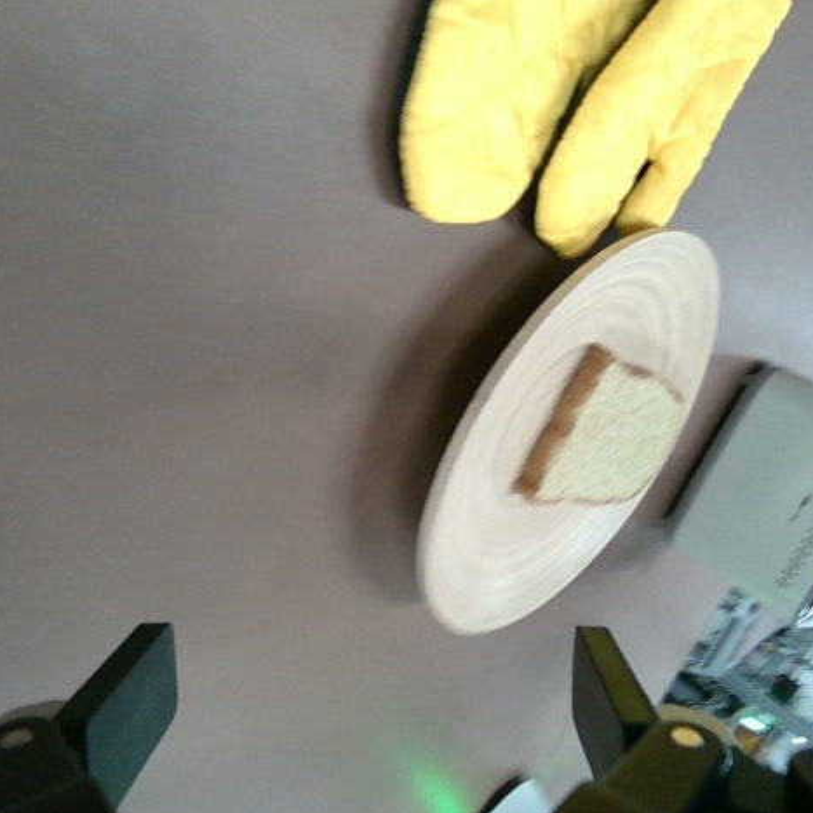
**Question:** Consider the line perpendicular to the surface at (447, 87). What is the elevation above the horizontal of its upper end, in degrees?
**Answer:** Roughly 88°.

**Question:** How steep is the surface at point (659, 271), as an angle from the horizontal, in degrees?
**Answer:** Roughly 26°.

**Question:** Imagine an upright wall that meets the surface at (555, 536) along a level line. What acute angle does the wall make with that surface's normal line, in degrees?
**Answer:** Roughly 13°.

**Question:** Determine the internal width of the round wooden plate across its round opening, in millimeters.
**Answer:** Roughly 279 millimetres.

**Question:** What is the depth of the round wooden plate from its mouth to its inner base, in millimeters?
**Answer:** Roughly 32 millimetres.

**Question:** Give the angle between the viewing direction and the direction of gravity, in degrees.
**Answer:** Roughly 52°.

